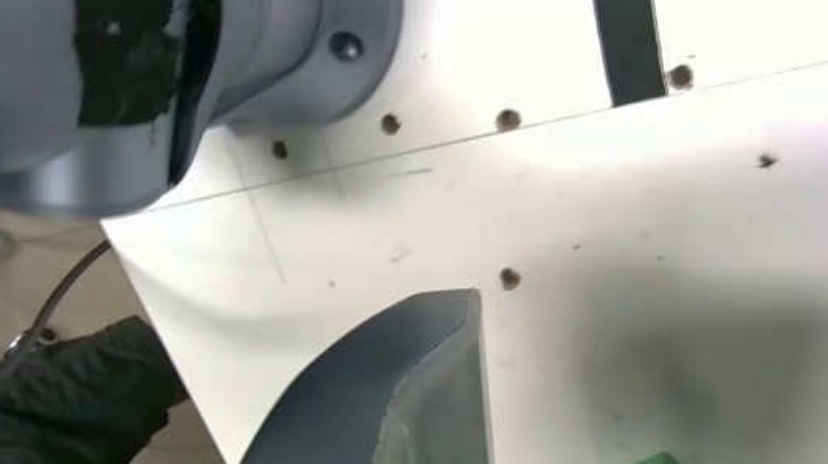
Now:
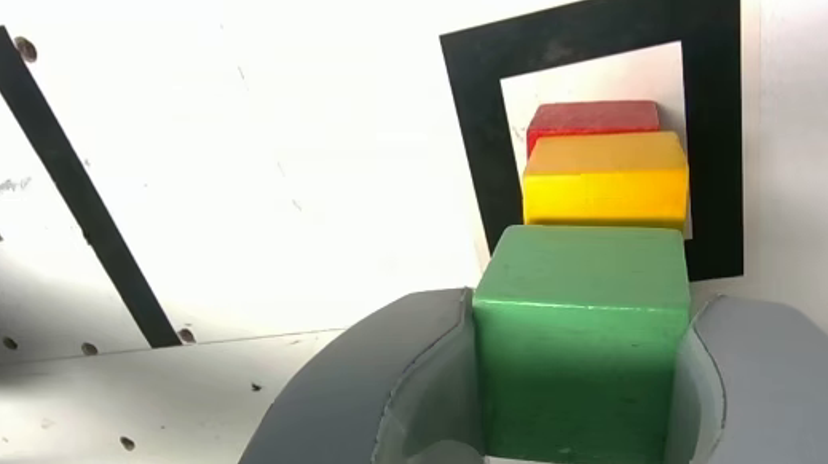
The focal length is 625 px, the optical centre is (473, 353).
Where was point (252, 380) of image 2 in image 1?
[765, 149]
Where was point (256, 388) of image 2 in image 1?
[765, 163]
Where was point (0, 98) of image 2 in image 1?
out of view
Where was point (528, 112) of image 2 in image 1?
out of view
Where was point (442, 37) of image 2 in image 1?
out of view
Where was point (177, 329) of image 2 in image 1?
[670, 66]
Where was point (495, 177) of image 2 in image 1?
out of view
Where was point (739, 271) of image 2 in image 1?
out of view
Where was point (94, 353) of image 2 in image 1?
[515, 126]
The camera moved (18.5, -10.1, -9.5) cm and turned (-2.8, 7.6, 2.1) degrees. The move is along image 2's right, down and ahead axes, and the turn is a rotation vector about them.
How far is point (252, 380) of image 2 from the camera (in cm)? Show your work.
In image 1: (765, 149)
Lens distortion: small
Corrected for the turn = (765, 149) rotated by (2.8, -7.6, -2.1) degrees = (666, 117)
Parallax in x = 666 - 252 = 414 px
Pixels from centre = 666 - 473 = 193 px
Depth = (focal length · move right - pixels from centre · move ahead) / parallax = (625 · 18.5 - 193 · (-9.5)) / 414 = (11562.5 - (-1833.5)) / 414 = 13396 / 414 = 32.4 cm
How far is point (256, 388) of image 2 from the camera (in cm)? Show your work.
In image 1: (765, 163)
Lens distortion: small
Corrected for the turn = (765, 163) rotated by (2.8, -7.6, -2.1) degrees = (666, 131)
Parallax in x = 666 - 256 = 410 px
Pixels from centre = 666 - 473 = 193 px
Depth = (focal length · move right - pixels from centre · move ahead) / parallax = (625 · 18.5 - 193 · (-9.5)) / 410 = (11562.5 - (-1833.5)) / 410 = 13396 / 410 = 32.7 cm
